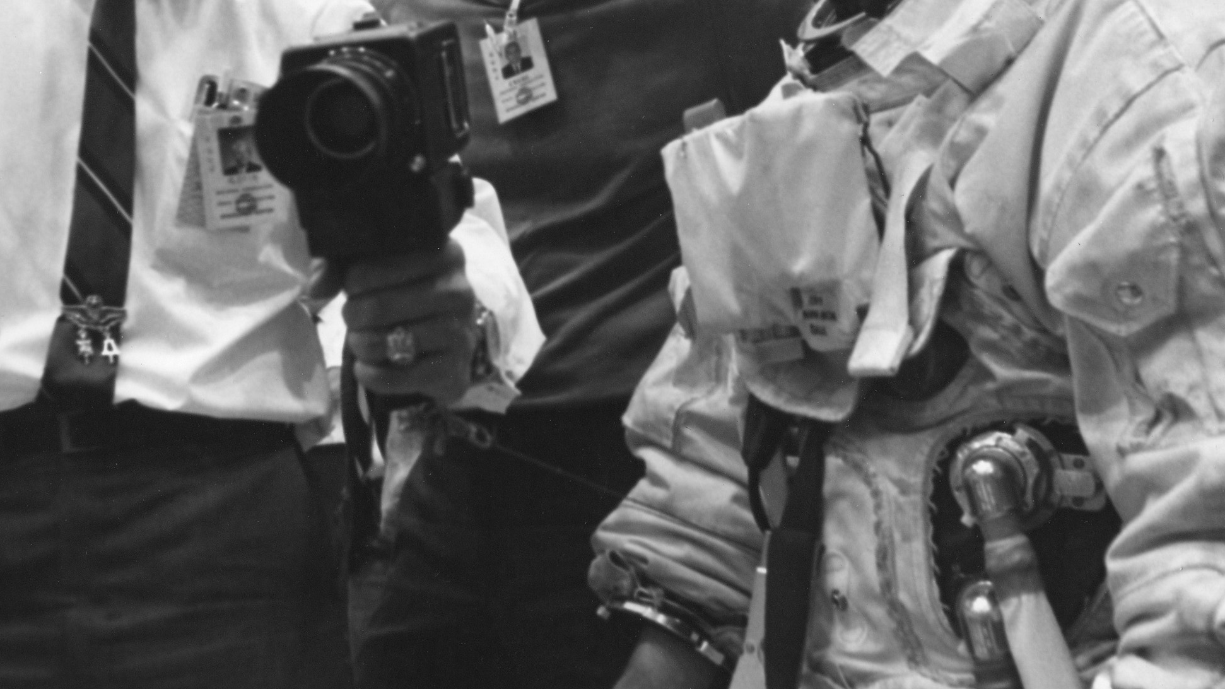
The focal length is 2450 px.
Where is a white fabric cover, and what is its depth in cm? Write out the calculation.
Location: (776, 223)
Edge pixels: (772, 97), (786, 358)
Apparent size = √((786 - 772)² + (358 - 97)²) = 261 px
Physical size ≈ 19.6 cm
Depth = focal length · physical size / apparent size = 2450 · 19.6 / 261 = 184.0 cm
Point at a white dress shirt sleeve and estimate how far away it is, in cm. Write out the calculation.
Location: (499, 281)
Edge pixels: (475, 181), (521, 376)
Apparent size = √((521 - 475)² + (376 - 181)²) = 200 px
Physical size ≈ 16.8 cm
Depth = focal length · physical size / apparent size = 2450 · 16.8 / 200 = 205.8 cm
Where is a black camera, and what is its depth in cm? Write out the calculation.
Location: (371, 138)
Edge pixels: (366, 256), (377, 24)
Apparent size = √((377 - 366)² + (256 - 24)²) = 232 px
Physical size ≈ 16.1 cm
Depth = focal length · physical size / apparent size = 2450 · 16.1 / 232 = 170.0 cm
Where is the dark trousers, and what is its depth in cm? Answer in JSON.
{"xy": [98, 637], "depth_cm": 195.7}
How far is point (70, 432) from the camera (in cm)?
199.1
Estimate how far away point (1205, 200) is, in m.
1.588
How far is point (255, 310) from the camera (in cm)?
206.4
